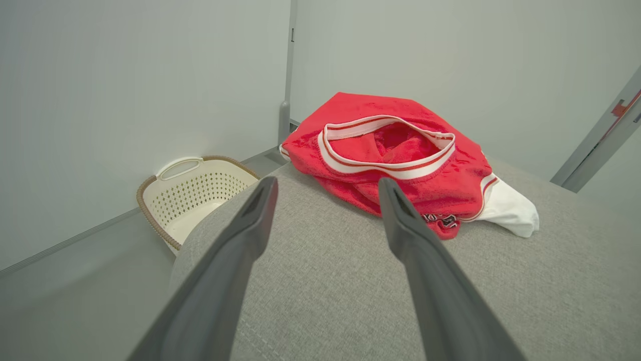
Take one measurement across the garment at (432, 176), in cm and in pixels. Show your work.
True size ≈ 30.6 cm
Endpoints: (309, 117), (537, 226)
Size in the image = sqrt((537 - 309)^2 + (226 - 117)^2) = 253 px
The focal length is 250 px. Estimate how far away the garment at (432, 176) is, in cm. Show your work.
Depth = focal length * true size / size in the image = 250 * 30.6 / 253 = 30.2 cm
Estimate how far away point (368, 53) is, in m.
0.801
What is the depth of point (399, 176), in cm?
23.8
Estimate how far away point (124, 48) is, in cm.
40.5
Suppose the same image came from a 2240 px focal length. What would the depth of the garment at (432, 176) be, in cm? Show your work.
Depth = focal length * true size / size in the image = 2240 * 30.6 / 253 = 270.9 cm
